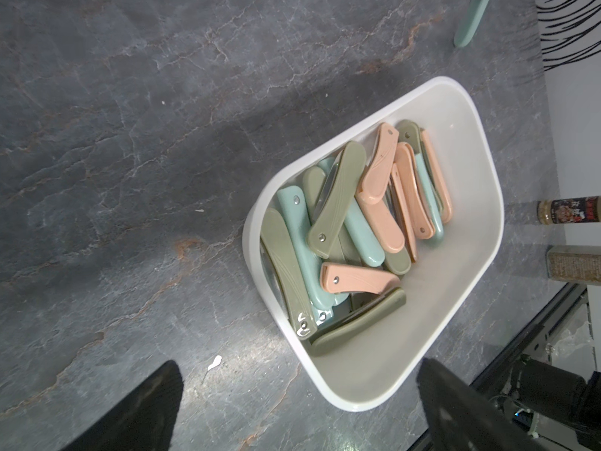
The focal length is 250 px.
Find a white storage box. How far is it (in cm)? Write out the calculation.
Location: (360, 373)
Opposite edges: (330, 139), (444, 326)
Size in pixels = √((444 − 330)² + (326 − 139)²) = 219 px
Physical size ≈ 16.3 cm
Depth = focal length × physical size / size in pixels = 250 × 16.3 / 219 = 18.6 cm
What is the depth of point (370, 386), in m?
0.176
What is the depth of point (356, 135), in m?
0.163
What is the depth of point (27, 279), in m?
0.141
